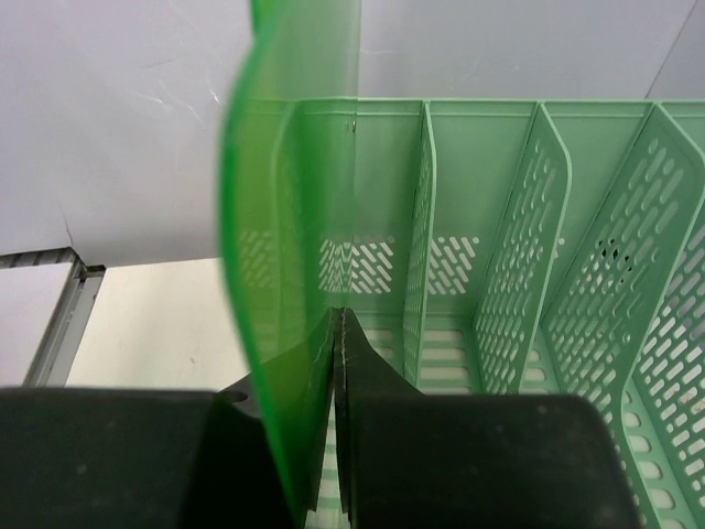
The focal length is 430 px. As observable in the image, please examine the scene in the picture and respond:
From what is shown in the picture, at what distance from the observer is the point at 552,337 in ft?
1.507

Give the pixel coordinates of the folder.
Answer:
(289, 220)

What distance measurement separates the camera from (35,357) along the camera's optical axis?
0.487 m

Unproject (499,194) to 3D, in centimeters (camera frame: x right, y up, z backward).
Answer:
(12.3, 6.4, -36.0)

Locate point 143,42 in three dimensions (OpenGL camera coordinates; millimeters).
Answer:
(-199, 217, -406)

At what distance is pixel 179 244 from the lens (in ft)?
1.948

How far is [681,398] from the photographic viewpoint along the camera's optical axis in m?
0.374

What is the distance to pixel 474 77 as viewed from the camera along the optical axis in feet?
1.538

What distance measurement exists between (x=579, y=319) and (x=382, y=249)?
196mm

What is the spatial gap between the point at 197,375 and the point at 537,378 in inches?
14.21

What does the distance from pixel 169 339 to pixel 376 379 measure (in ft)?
1.542

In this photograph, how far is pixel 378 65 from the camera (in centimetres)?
44.7

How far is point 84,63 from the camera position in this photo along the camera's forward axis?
1.356 ft

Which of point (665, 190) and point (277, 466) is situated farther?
point (665, 190)

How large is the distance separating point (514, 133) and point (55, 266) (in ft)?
1.931

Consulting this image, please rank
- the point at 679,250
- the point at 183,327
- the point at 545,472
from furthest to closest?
the point at 183,327
the point at 679,250
the point at 545,472

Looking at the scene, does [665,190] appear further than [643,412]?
No

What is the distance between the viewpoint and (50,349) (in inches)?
19.72
